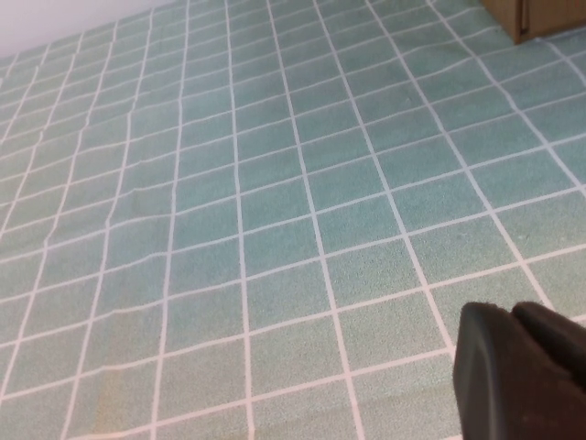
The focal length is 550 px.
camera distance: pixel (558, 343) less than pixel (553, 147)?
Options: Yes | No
Yes
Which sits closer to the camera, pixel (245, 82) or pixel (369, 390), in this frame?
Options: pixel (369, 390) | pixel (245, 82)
pixel (369, 390)
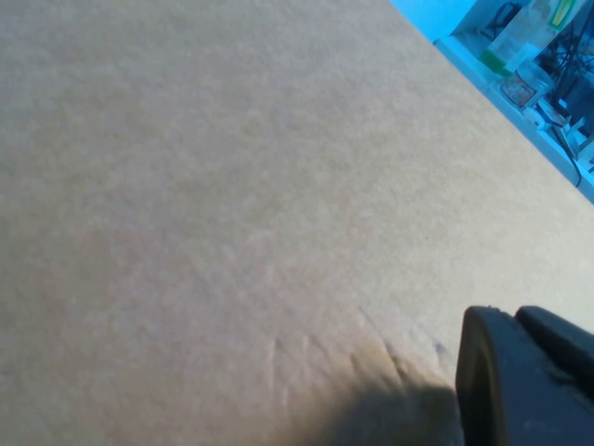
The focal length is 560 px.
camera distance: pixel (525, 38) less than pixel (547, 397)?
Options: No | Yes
No
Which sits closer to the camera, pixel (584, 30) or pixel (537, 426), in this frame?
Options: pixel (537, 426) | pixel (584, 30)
pixel (537, 426)
